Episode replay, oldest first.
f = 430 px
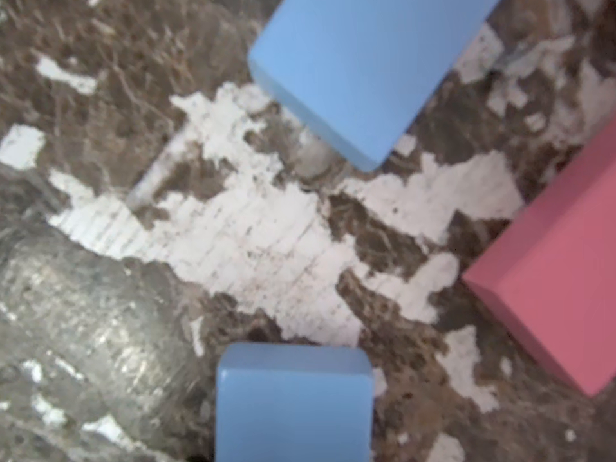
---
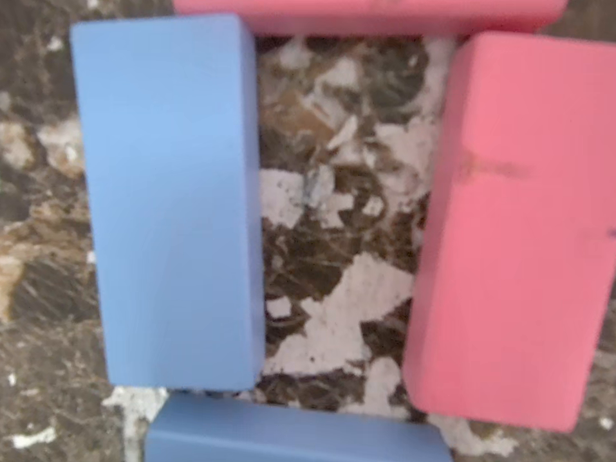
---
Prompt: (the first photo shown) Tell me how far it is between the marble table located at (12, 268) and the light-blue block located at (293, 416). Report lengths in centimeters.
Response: 6.4 cm

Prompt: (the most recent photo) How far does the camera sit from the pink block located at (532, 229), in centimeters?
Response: 7.3 cm

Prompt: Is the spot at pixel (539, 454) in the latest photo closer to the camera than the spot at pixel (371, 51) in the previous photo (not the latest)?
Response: no

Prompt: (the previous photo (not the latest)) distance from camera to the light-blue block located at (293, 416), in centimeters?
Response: 7.7 cm

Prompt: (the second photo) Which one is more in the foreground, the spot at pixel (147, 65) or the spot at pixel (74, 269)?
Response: the spot at pixel (147, 65)

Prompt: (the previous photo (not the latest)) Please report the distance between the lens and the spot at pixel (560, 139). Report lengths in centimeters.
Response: 9.4 cm

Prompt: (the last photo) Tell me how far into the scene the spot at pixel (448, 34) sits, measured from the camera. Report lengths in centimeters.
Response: 7.8 cm

